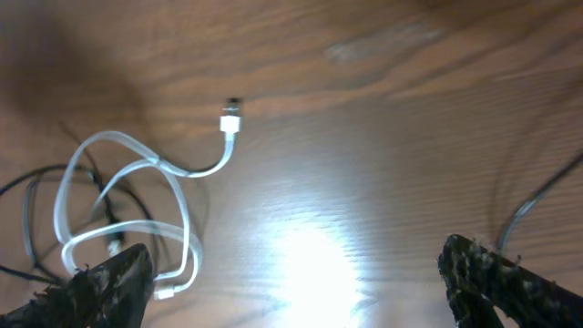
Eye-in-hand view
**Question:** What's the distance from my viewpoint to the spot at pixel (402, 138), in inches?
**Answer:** approximately 9.5 in

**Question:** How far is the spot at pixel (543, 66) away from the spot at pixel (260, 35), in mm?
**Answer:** approximately 214 mm

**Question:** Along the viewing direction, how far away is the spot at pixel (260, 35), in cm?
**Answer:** approximately 24.8 cm

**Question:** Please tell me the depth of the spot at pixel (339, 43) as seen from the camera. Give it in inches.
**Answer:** approximately 9.3 in

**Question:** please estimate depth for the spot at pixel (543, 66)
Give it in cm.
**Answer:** approximately 21.2 cm

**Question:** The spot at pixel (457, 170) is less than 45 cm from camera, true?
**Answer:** yes

